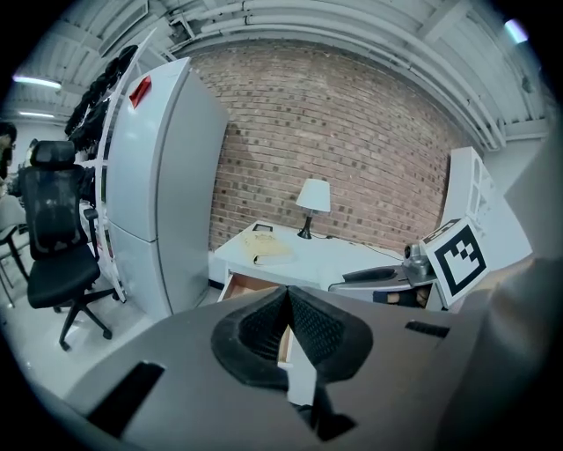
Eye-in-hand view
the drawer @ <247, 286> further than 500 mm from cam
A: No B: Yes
B
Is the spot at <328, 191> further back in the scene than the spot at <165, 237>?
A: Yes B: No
A
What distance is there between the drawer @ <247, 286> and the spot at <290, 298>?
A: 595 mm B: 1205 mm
A
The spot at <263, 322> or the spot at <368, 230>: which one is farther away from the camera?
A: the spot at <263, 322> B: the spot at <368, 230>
B
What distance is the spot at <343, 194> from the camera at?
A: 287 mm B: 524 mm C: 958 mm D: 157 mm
C
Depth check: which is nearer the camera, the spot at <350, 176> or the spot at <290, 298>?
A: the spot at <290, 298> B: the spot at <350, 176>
A
